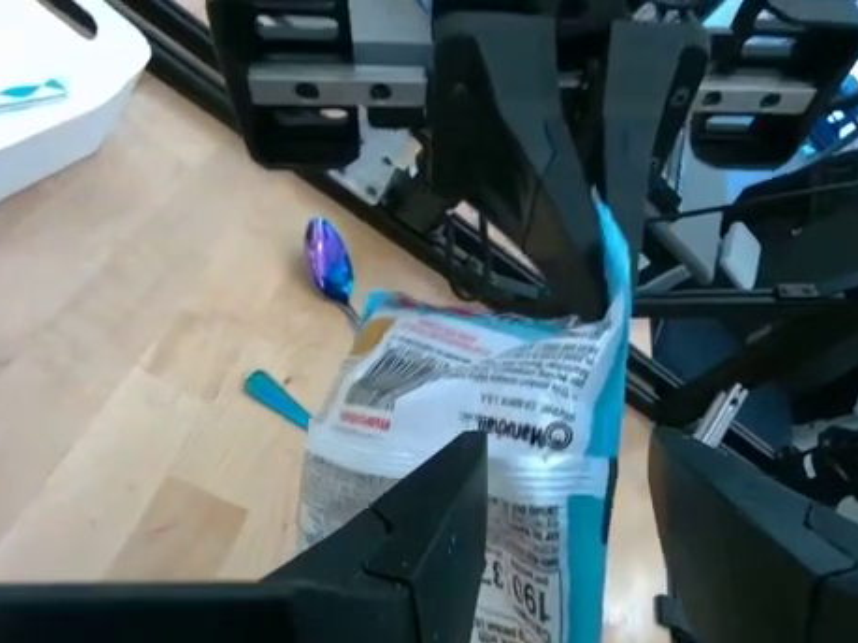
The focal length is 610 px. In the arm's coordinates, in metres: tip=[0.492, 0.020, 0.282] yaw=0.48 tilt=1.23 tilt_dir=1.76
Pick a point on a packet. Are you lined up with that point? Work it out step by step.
Packet: pixel (529, 391)
Going straight down, the gripper lands at: (532, 469)
Offset right in the image ≈ -0.003 m
Offset up in the image ≈ 0.016 m
Image right, in the arm's axes = (cos(yaw), sin(yaw)) = (cos(0.48), sin(0.48)) = (0.887, 0.462)
Image up, in the arm's axes = (-sin(yaw), cos(yaw)) = (-0.462, 0.887)
Move = offset right × image right + offset up × image up = -0.003 × (0.887, 0.462) + 0.016 × (-0.462, 0.887) = (-0.010, 0.013) m
New position = tip + move = (0.492, 0.020) + (-0.010, 0.013) = (0.482, 0.033) m
Length of the move = √((-0.010)² + 0.013²) = 0.016 m
Lined up (within 0.02 m)? 0.016 < 0.02, so yes
